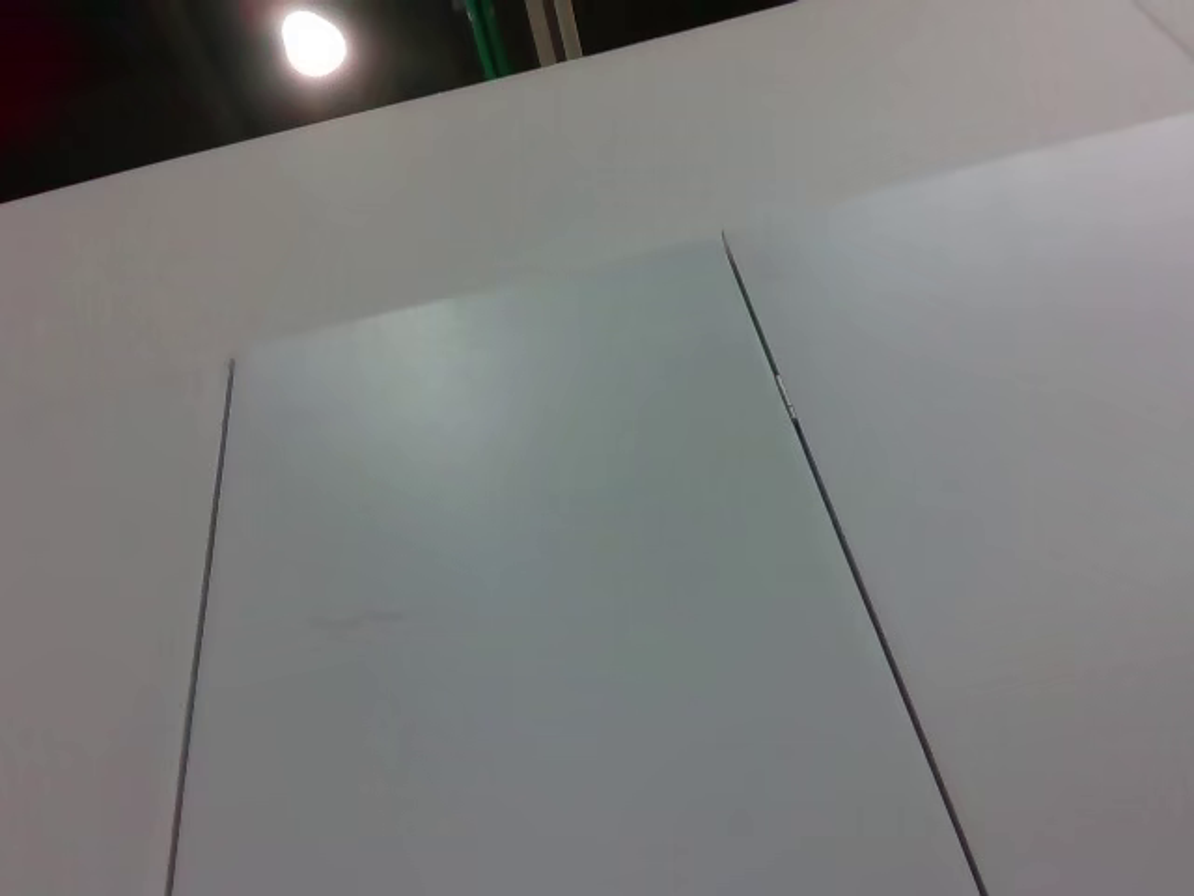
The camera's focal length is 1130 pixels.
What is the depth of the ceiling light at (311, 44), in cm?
275.2
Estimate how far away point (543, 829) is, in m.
0.579
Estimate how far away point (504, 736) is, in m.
0.622
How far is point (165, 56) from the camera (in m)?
2.991
